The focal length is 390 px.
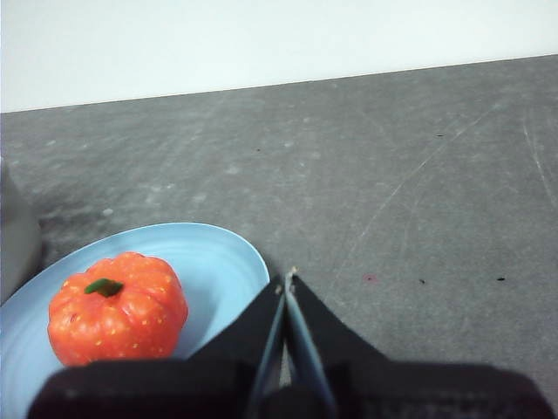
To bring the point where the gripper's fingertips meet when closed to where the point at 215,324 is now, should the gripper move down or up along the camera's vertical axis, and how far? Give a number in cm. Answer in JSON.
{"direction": "down", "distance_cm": 5.6}

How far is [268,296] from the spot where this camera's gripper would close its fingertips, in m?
0.025

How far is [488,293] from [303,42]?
57.0 cm

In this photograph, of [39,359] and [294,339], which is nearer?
[294,339]

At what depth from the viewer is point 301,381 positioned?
0.098m

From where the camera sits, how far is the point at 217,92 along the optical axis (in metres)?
0.760

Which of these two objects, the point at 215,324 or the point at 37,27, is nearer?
the point at 215,324

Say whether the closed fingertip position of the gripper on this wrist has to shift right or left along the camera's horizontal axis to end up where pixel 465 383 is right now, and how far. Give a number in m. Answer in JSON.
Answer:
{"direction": "right", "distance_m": 0.025}

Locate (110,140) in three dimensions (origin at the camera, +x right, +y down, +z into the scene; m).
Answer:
(-0.275, -0.107, 0.618)

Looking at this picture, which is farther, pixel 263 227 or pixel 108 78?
pixel 108 78

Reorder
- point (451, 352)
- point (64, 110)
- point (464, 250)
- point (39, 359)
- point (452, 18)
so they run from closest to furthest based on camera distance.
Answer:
point (451, 352) < point (39, 359) < point (464, 250) < point (452, 18) < point (64, 110)

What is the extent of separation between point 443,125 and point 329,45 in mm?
301

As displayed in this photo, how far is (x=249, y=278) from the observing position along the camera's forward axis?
300 millimetres

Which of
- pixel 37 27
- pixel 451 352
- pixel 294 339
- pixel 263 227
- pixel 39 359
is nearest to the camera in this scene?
pixel 294 339

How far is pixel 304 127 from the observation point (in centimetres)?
55.4

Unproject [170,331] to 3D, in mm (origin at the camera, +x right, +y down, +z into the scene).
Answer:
(-70, 74, 239)

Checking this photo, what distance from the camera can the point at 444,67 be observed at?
0.689 metres

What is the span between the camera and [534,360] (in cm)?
22.4

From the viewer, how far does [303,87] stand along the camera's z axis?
710mm

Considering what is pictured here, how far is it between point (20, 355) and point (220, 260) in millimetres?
151

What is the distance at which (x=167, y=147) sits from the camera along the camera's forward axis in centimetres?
56.2

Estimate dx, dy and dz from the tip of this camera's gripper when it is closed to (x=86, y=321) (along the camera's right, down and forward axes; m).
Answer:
(-0.112, 0.038, 0.088)

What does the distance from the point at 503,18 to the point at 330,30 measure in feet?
0.925

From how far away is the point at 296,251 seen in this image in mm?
332

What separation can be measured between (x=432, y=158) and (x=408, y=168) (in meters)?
0.033

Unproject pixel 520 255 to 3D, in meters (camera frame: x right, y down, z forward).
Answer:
(0.173, 0.035, 0.292)

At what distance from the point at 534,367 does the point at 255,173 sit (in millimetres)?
324
